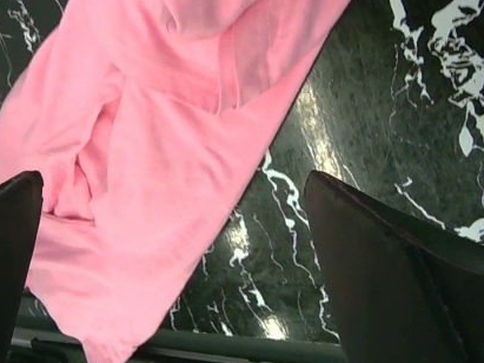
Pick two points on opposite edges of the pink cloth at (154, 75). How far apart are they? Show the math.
Physical size ≈ 18.3 cm
Edge pixels: (64, 17), (265, 147)
Apparent size = √((265 − 64)² + (147 − 17)²) = 239 px
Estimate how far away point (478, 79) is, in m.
0.23
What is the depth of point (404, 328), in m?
0.09
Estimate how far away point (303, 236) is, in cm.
32.2
